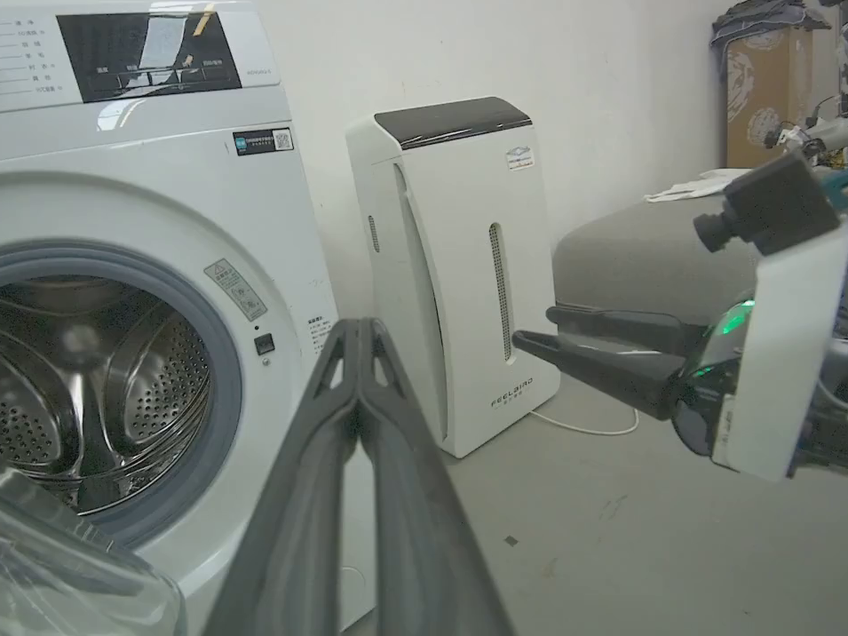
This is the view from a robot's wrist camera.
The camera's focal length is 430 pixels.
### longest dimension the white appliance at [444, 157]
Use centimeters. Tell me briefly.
I make the white appliance at [444, 157] about 73.7cm.

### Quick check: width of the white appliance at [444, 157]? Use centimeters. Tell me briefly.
Just about 40.6cm.

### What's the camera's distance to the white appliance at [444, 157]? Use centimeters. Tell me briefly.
I'd estimate 79.9cm.

